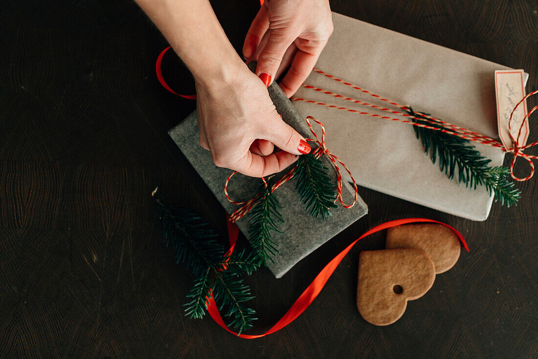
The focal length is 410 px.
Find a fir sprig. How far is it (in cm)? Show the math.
Location: (208, 266)
Endpoints: (154, 192), (251, 327)
Size in pixels = √((251 - 154)² + (327 - 192)²) = 166 px
True size ≈ 16.9 cm
Depth = focal length · true size / size in pixels = 410 · 16.9 / 166 = 41.7 cm
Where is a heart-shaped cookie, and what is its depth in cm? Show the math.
Location: (392, 282)
Endpoints: (359, 311), (425, 252)
Size in pixels = √((425 - 359)² + (311 - 252)²) = 89 px
True size ≈ 9.2 cm
Depth = focal length · true size / size in pixels = 410 · 9.2 / 89 = 42.4 cm
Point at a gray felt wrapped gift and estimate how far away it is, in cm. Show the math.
Location: (289, 199)
Endpoints: (181, 122), (329, 238)
Size in pixels = √((329 - 181)² + (238 - 122)²) = 188 px
True size ≈ 18.9 cm
Depth = focal length · true size / size in pixels = 410 · 18.9 / 188 = 41.2 cm
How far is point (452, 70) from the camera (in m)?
0.422
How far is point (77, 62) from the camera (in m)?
0.453
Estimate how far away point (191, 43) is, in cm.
26.3
